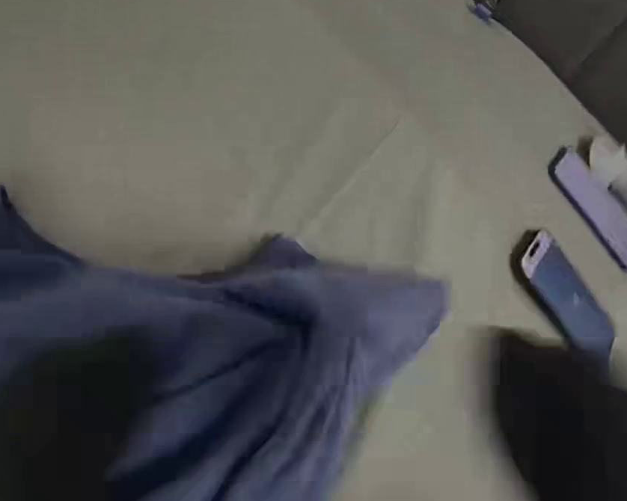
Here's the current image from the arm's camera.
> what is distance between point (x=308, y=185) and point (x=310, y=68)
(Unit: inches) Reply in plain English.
The distance separating point (x=308, y=185) and point (x=310, y=68) is roughly 5.1 inches.
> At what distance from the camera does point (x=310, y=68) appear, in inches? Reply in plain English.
In camera coordinates, point (x=310, y=68) has a depth of 14.0 inches.
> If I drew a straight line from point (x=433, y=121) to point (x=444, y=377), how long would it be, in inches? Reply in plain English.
The straight-line distance between point (x=433, y=121) and point (x=444, y=377) is 9.3 inches.
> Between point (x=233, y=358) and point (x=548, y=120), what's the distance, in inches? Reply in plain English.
The straight-line distance between point (x=233, y=358) and point (x=548, y=120) is 18.8 inches.
